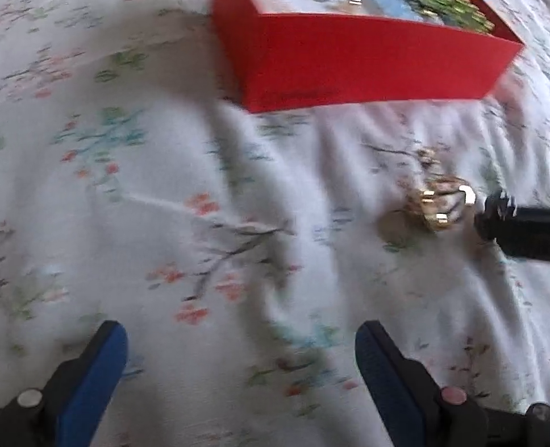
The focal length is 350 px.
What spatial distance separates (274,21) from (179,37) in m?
0.08

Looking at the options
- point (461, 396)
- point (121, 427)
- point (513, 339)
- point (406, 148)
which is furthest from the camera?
point (406, 148)

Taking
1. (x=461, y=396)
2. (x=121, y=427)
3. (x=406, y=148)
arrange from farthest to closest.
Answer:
(x=406, y=148) → (x=121, y=427) → (x=461, y=396)

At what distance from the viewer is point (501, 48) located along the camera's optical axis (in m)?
0.16

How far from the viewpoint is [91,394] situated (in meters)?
0.07

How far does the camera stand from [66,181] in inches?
5.18

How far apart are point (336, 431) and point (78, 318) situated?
0.11 metres

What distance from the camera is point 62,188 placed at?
0.13 meters

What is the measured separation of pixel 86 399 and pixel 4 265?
0.09 meters

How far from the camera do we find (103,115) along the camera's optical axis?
0.14 m

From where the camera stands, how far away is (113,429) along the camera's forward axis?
0.328 ft

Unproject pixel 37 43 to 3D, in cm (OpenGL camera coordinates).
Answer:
(-14.5, 11.6, -16.1)

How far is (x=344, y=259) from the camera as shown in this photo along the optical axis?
0.471ft

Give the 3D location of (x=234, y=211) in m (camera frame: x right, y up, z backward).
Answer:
(-0.016, 0.005, -0.141)

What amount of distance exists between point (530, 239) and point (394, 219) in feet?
0.22

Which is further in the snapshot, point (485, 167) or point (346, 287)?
point (485, 167)

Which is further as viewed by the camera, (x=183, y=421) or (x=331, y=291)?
(x=331, y=291)

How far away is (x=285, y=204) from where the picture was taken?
0.482 feet

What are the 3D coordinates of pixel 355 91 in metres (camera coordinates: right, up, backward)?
(0.042, 0.068, -0.169)

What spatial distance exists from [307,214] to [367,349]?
6.4cm

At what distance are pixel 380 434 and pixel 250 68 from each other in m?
0.16

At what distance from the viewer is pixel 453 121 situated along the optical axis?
18.7 cm
